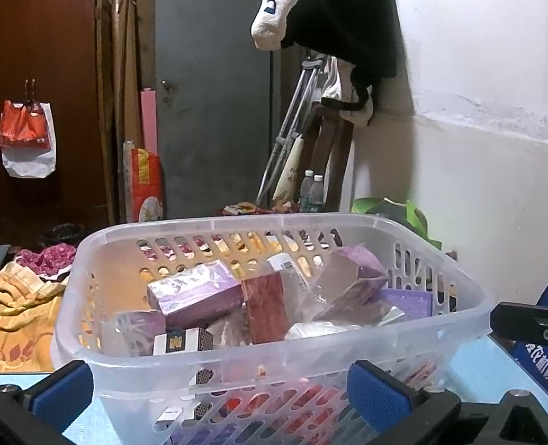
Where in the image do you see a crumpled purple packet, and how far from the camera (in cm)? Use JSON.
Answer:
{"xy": [352, 278], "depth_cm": 26.1}

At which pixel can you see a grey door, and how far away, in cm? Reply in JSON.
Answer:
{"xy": [214, 79], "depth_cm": 249.6}

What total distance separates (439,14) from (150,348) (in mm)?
1169

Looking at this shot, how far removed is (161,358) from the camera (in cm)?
17.0

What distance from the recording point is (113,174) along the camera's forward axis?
7.536 feet

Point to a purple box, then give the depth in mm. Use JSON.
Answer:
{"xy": [196, 296], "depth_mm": 286}

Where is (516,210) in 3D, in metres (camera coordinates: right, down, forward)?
(0.577, -0.046, 0.808)

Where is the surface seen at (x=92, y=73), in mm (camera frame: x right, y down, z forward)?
(-985, -878, 1960)

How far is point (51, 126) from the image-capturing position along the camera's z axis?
1945 mm

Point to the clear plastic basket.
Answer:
[272, 375]

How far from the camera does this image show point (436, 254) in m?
0.318

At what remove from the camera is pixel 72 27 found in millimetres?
1833

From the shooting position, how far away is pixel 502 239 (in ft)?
2.811

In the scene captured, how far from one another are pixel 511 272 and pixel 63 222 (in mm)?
2266

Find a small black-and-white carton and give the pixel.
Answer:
(181, 342)

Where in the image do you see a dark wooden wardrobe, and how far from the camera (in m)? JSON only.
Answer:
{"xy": [34, 58], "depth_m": 1.817}

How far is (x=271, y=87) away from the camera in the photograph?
264.1cm

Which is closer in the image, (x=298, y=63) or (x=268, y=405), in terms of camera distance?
(x=268, y=405)

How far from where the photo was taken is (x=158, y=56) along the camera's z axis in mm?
2331

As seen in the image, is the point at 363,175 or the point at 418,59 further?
the point at 363,175

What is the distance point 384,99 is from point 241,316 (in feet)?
4.056

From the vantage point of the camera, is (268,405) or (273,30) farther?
(273,30)

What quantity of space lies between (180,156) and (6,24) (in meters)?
1.460
